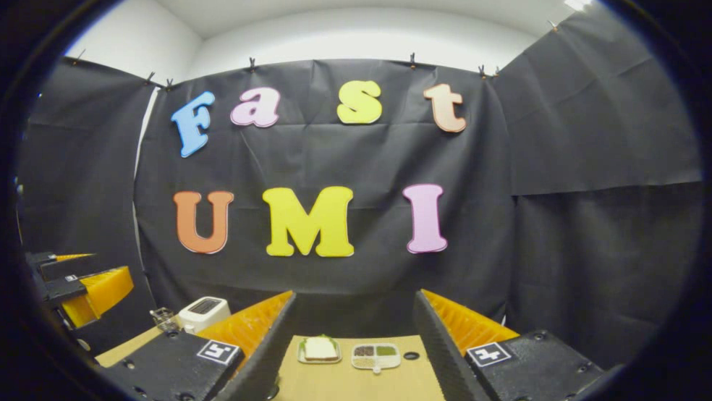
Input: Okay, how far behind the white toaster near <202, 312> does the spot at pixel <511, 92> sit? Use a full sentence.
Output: The extra depth of the spot at pixel <511, 92> over the white toaster near <202, 312> is 9.0 in.
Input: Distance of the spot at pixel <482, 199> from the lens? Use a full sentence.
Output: The spot at pixel <482, 199> has a depth from the camera of 35.2 in.
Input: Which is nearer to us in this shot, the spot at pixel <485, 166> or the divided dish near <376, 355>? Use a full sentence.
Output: Depth-wise, of the spot at pixel <485, 166> and the divided dish near <376, 355>, the nearer is the divided dish near <376, 355>.
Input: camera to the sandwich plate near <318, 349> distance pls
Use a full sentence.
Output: The image puts the sandwich plate near <318, 349> at a depth of 24.2 in.
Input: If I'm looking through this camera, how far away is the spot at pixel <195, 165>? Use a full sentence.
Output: The z-distance from the camera to the spot at pixel <195, 165> is 33.5 in.
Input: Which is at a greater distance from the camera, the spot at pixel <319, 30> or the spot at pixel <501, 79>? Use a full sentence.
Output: Measured from the camera, the farther of the spot at pixel <319, 30> and the spot at pixel <501, 79> is the spot at pixel <319, 30>.
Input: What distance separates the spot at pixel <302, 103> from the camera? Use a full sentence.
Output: Along the camera's viewing axis, the spot at pixel <302, 103> is 38.2 in out.
